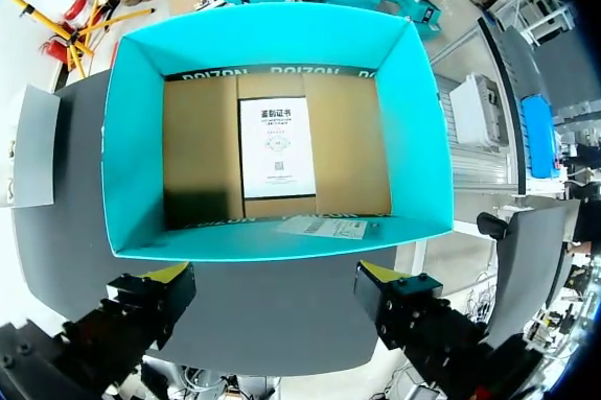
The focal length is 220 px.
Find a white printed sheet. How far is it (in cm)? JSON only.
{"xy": [278, 147], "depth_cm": 34.8}
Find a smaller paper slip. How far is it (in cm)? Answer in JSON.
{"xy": [323, 225], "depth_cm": 27.4}
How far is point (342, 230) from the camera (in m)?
0.251
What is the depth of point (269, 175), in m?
0.349
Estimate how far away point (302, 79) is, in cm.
34.3
